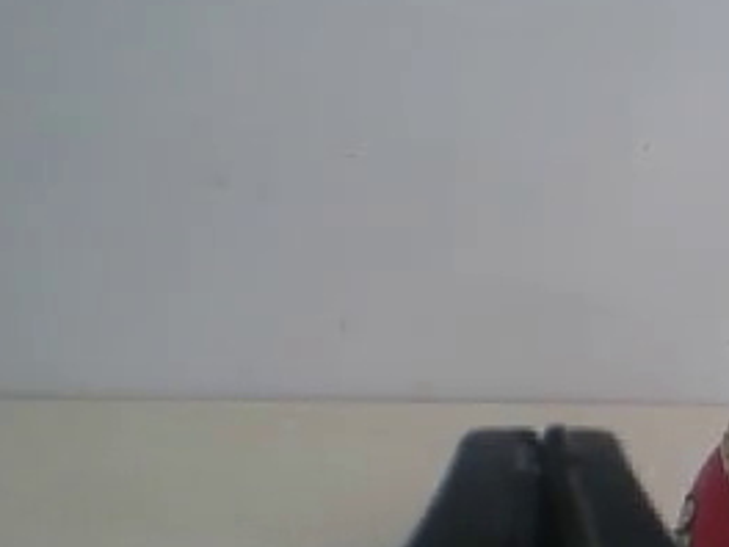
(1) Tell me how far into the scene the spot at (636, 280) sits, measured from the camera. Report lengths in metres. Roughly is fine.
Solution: I'd say 0.78 m.
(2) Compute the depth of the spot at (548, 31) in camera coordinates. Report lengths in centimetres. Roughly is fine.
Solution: Depth: 69 cm.
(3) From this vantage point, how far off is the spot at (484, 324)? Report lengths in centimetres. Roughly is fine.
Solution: The camera is 78 cm from the spot at (484, 324).
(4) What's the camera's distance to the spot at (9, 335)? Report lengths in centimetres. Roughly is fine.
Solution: It's roughly 72 cm from the lens.
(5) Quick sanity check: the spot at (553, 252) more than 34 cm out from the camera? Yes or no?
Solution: Yes
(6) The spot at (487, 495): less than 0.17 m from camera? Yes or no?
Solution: Yes
